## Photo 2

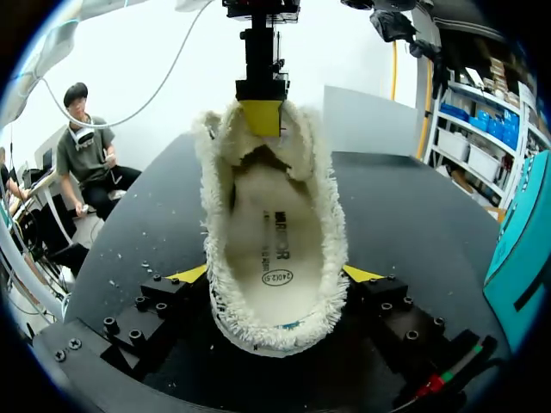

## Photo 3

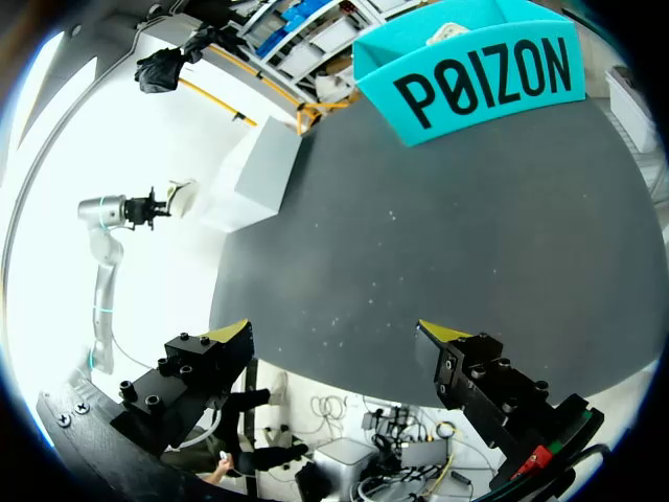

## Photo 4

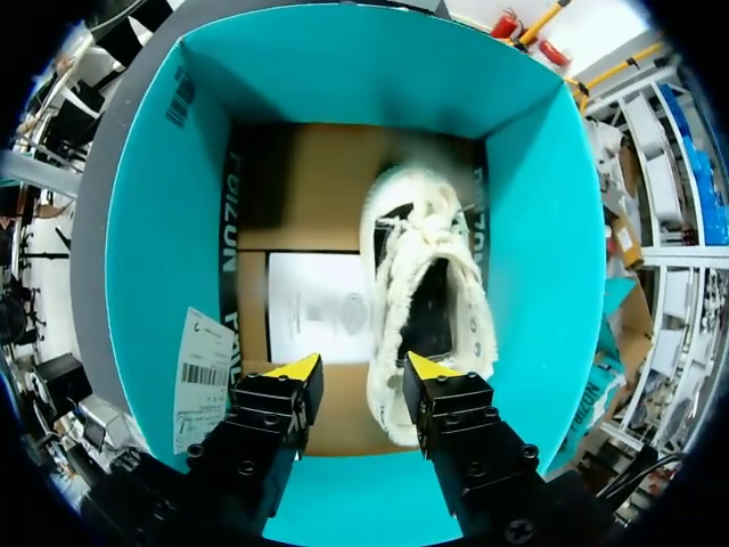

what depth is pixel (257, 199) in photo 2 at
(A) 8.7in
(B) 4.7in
(B) 4.7in
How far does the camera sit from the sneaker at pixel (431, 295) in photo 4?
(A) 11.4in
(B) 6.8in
(B) 6.8in
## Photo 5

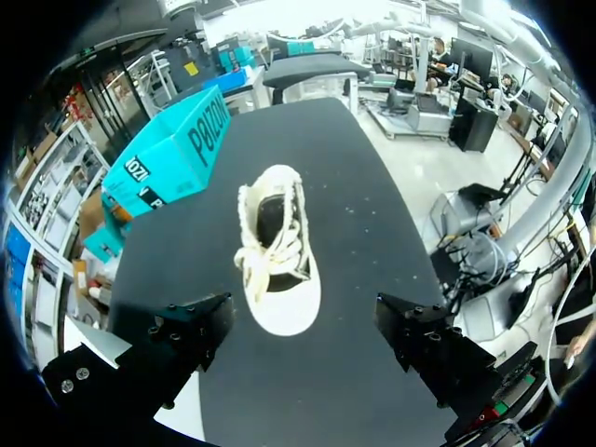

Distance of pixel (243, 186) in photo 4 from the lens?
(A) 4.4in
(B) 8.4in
(B) 8.4in
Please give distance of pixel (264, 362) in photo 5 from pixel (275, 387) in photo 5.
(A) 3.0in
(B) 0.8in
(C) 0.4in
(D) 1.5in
(D) 1.5in
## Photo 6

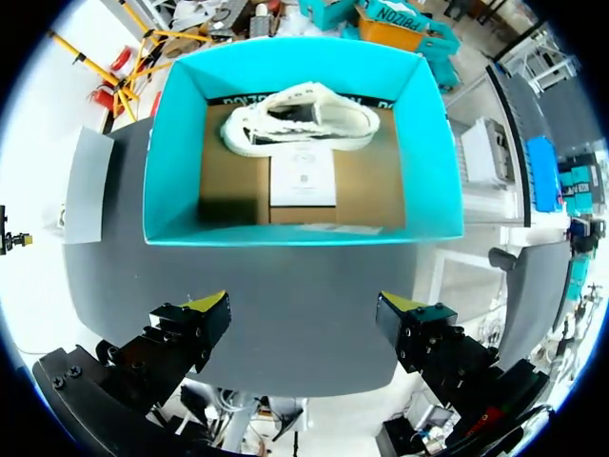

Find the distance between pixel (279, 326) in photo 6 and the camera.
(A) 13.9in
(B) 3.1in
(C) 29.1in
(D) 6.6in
(A) 13.9in
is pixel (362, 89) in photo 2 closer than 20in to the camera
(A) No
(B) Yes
(A) No
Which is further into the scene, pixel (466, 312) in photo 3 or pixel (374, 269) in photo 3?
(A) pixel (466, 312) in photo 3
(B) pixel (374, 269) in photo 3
(B) pixel (374, 269) in photo 3
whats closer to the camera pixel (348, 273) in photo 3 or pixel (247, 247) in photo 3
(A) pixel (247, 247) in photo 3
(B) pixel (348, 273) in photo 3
(B) pixel (348, 273) in photo 3
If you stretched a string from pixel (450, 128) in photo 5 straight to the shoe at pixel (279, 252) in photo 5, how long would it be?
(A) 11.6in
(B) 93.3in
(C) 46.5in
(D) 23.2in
(B) 93.3in
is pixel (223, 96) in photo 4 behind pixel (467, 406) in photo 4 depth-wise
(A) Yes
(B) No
(A) Yes
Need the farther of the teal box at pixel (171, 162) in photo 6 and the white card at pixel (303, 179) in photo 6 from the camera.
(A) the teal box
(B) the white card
(B) the white card
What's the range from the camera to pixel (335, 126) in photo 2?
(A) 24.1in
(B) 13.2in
(B) 13.2in
